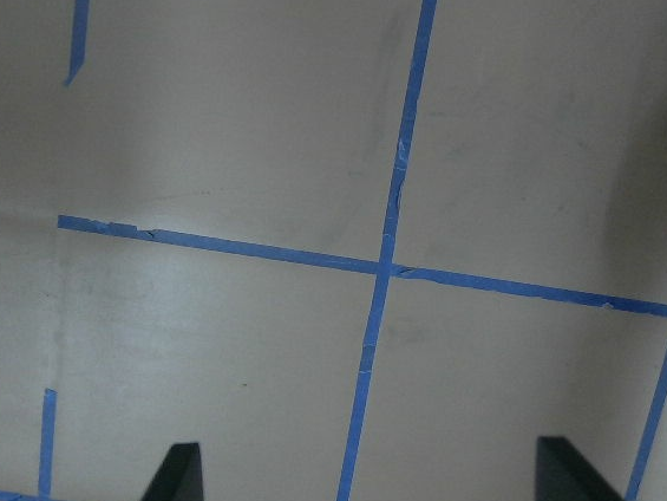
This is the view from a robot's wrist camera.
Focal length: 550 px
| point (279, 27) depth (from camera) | 38.5cm. |
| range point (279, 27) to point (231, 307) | 20.7cm. |
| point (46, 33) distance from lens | 38.4cm. |
